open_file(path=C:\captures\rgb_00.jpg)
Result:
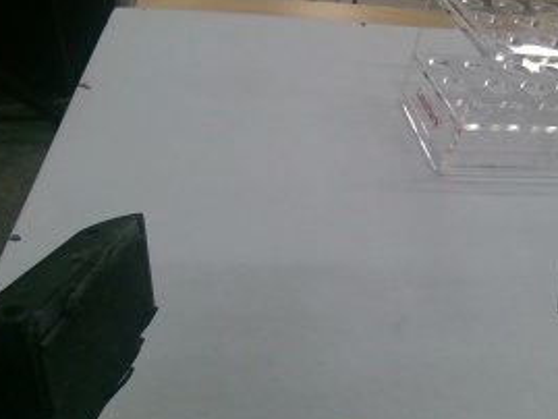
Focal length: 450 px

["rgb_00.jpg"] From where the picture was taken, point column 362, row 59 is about 0.34 metres away.
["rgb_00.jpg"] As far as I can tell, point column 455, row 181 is 0.24 metres from the camera.
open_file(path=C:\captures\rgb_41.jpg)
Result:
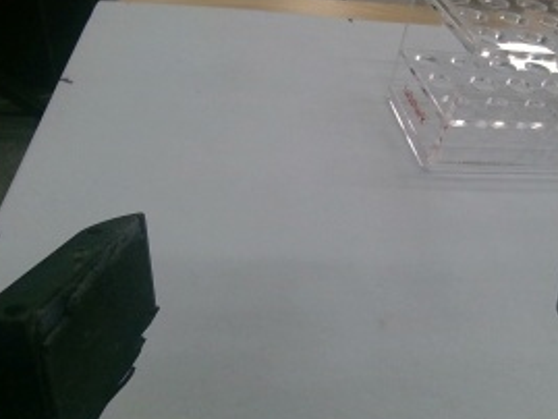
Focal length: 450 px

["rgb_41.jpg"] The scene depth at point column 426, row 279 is 0.19 metres.
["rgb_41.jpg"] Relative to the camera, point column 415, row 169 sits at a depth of 0.25 metres.
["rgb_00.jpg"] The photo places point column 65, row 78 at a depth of 1.28 metres.
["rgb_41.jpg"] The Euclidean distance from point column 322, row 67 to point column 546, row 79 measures 0.15 metres.
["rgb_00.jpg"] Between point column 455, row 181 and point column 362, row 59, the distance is 0.14 metres.
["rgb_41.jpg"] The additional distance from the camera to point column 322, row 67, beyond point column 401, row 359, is 0.16 metres.
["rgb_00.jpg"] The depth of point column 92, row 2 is 1.25 metres.
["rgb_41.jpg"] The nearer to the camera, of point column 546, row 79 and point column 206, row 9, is point column 546, row 79.
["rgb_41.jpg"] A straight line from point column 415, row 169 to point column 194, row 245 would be 0.13 metres long.
